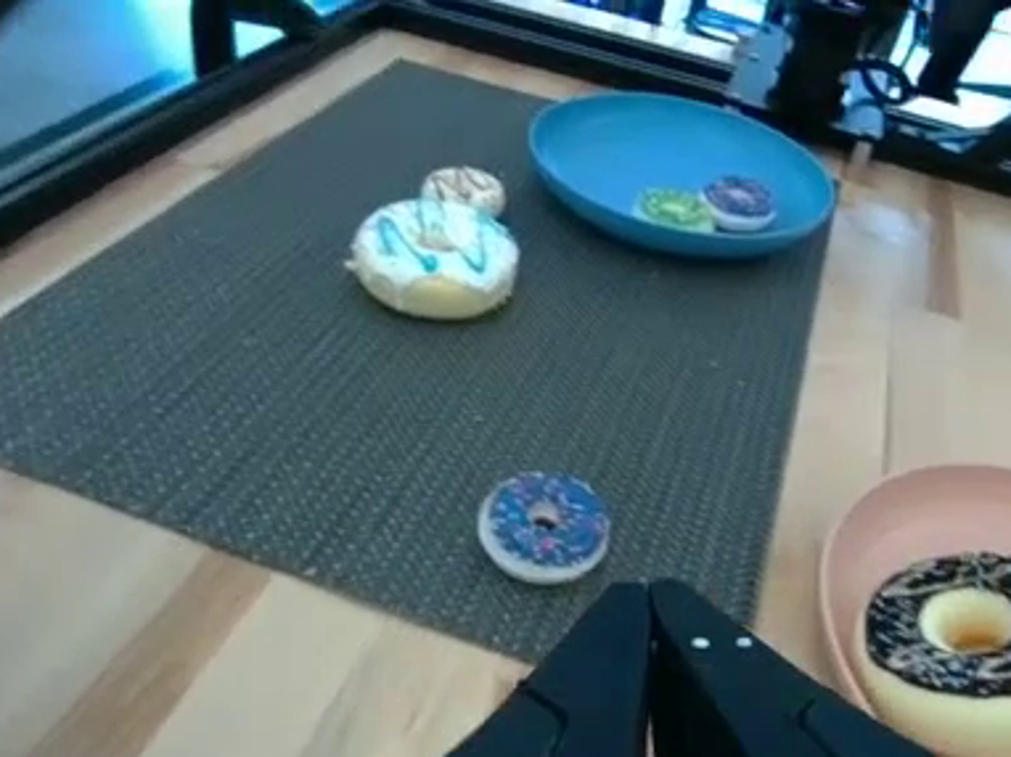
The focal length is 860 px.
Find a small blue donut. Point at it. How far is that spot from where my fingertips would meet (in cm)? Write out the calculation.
Where the fingertips would meet: pixel (655, 625), depth ≈ 11.0 cm
Small blue donut: pixel (543, 509), depth ≈ 33.1 cm
Forward = object depth - fingertip depth = 33.1 - 11.0 = 22.1 cm
Right of the fingertips ≈ -2.2 cm
Down from the fingertips ≈ -0.6 cm
Distance = √(forward² + right² + down²) = √(22.1² + (-2.2)² + (-0.6)²) = 22.2 cm
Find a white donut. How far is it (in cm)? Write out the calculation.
Pixel: (438, 255)
Edge pixels: (356, 239), (513, 278)
Size in pixels = √((513 - 356)² + (278 - 239)²) = 162 px
Actual size ≈ 8.1 cm
Distance from the camera = focal length × actual size / size in pixels = 860 × 8.1 / 162 = 43.0 cm
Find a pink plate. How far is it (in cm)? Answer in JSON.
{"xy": [943, 509], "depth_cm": 37.2}
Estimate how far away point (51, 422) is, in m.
0.344
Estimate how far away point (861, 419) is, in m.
0.436
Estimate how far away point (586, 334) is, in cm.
44.8
